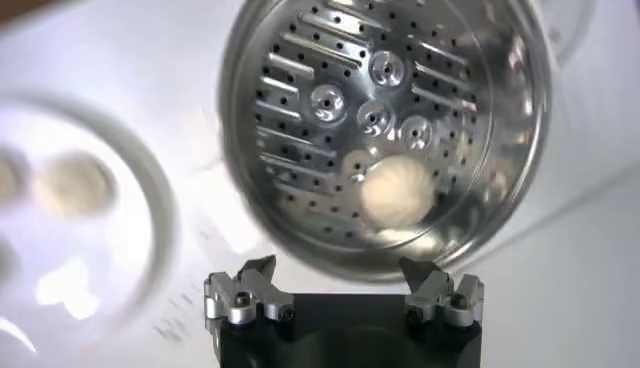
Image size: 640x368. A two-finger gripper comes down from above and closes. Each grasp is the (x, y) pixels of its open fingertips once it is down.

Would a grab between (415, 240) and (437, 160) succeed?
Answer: No

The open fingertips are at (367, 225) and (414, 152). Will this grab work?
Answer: Yes

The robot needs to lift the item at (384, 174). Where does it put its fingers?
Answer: [[364, 221], [424, 161]]

